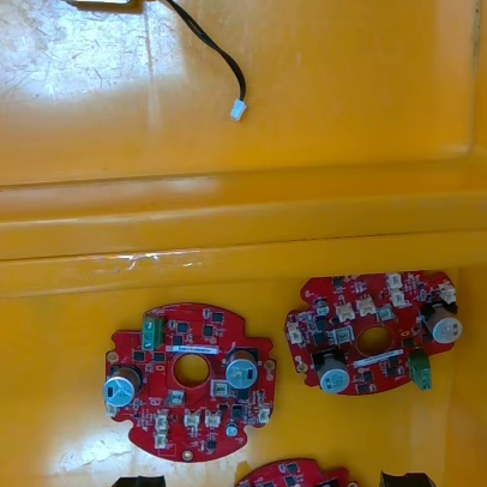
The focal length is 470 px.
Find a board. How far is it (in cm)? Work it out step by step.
Pixel: (167, 416)
Opposite edges: (106, 379), (274, 386)
Apparent size = √((274 - 106)² + (386 - 379)²) = 168 px
True size ≈ 8.8 cm
Depth = focal length · true size / apparent size = 470 · 8.8 / 168 = 24.6 cm
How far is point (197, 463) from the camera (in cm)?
28.4
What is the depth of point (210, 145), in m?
0.228
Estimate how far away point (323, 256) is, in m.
0.180
